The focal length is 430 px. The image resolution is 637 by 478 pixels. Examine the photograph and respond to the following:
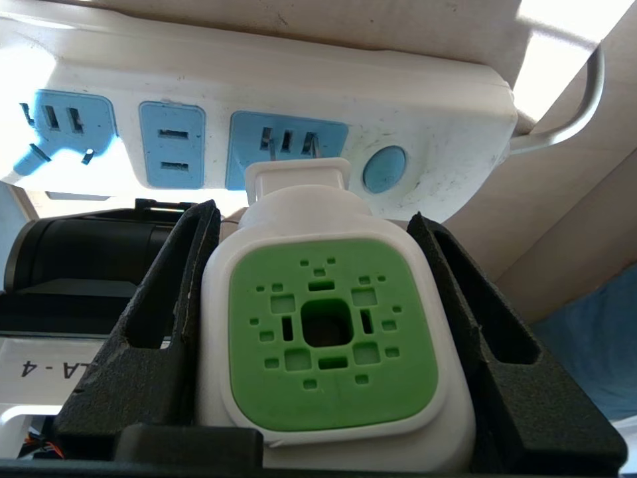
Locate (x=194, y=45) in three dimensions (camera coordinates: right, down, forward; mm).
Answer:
(-44, -69, 149)

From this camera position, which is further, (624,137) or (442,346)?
(624,137)

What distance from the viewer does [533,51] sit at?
187mm

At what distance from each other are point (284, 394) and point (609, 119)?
1254mm

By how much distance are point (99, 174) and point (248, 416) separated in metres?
0.13

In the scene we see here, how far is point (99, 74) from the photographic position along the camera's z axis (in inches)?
5.39

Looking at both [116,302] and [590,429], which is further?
[116,302]

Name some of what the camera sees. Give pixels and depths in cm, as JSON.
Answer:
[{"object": "round button", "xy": [384, 168], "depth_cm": 18.4}, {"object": "strip", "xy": [211, 99], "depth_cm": 15.0}]

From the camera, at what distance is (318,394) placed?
0.266 feet

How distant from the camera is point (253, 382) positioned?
8.1cm

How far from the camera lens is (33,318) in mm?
309

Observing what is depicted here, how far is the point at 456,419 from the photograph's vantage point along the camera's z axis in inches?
3.29

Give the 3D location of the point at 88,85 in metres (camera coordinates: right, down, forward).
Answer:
(-0.078, -0.052, 0.139)

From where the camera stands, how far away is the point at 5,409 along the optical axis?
0.27 m

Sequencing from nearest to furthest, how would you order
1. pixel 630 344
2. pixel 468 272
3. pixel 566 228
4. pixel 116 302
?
pixel 468 272 < pixel 116 302 < pixel 630 344 < pixel 566 228

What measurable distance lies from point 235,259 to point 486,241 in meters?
1.49

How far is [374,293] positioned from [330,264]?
0.45 inches

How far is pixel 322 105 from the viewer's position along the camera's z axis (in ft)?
0.53
